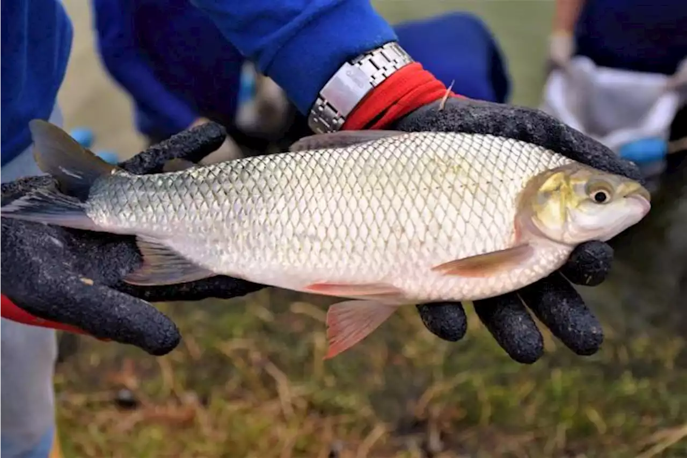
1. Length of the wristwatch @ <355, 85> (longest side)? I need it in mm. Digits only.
75
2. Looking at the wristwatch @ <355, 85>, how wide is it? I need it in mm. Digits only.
24
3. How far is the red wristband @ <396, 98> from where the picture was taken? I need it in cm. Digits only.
75.1
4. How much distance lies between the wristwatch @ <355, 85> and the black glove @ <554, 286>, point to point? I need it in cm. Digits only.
17.5
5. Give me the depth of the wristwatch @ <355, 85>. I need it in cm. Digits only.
74.6
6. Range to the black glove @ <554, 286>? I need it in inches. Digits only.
27.5
